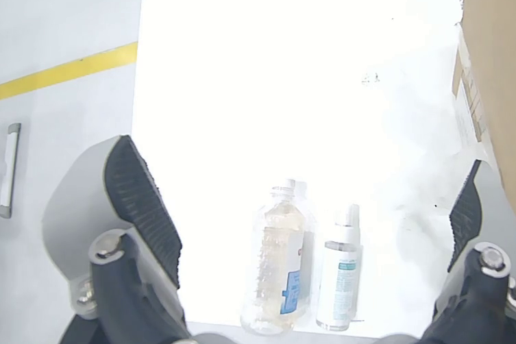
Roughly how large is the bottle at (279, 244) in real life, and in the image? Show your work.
True size ≈ 17.9 cm
Opposite edges: (265, 334), (291, 179)
Size in pixels = sqrt((291 - 265)^2 + (334 - 179)^2) = 157 px
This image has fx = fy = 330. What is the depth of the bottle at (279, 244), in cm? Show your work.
Distance = focal length * true size / size in pixels = 330 * 17.9 / 157 = 37.6 cm
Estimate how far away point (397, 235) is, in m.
0.380
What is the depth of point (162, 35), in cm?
53.5
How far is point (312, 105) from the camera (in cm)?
43.3
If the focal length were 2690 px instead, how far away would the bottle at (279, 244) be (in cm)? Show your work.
Distance = focal length * true size / size in pixels = 2690 * 17.9 / 157 = 306.7 cm
